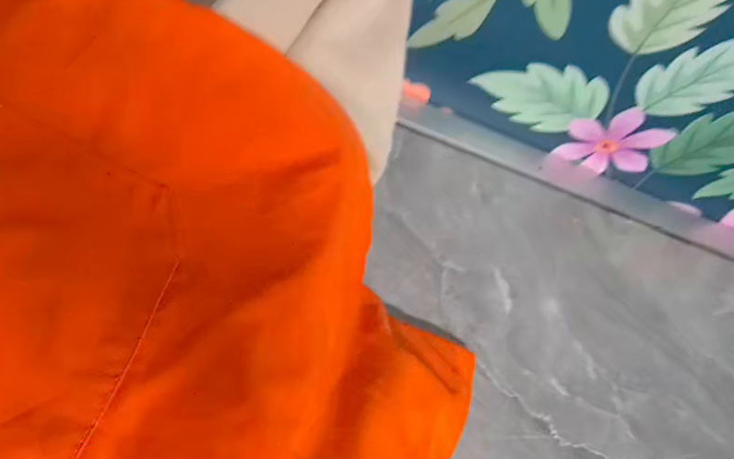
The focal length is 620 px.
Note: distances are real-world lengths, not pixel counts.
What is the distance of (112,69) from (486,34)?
10.08 inches

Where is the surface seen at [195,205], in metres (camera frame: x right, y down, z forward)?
(-0.063, -0.008, 0.219)

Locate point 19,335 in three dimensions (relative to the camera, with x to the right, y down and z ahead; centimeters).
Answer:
(-11.6, 3.2, 18.3)

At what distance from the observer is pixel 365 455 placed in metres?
0.225

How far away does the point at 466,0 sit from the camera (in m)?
0.391

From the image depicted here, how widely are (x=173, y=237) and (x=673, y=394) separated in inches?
13.10

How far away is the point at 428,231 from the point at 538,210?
0.079 m

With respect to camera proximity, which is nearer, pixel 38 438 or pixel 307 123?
pixel 38 438

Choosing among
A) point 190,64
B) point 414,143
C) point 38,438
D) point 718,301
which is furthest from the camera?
point 718,301

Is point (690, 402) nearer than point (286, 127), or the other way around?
point (286, 127)

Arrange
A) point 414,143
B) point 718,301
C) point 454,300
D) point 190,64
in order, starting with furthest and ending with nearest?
point 718,301 > point 414,143 > point 454,300 > point 190,64

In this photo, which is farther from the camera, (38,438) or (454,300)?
(454,300)

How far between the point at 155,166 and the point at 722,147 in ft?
1.227

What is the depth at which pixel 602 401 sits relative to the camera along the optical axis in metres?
0.403

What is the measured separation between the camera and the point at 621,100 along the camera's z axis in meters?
0.441

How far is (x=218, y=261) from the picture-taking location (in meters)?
0.211

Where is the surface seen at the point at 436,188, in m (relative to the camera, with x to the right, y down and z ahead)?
(0.035, -0.021, 0.409)

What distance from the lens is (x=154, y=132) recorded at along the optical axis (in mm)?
213

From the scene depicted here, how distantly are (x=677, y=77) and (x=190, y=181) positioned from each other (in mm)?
312

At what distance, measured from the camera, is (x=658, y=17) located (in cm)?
39.5

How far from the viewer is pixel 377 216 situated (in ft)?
1.256

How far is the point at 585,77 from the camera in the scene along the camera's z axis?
0.431 metres

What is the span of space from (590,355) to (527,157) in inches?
5.02
